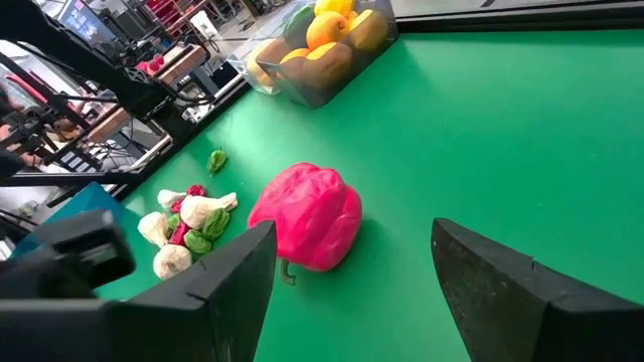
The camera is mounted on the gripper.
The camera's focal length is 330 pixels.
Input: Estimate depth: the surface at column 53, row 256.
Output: 16.5 centimetres
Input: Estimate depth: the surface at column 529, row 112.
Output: 27.0 centimetres
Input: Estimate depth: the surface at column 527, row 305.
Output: 6.2 centimetres
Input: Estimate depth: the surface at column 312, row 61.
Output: 44.8 centimetres
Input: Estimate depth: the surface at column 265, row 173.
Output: 43.6 centimetres
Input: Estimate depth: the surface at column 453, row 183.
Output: 26.1 centimetres
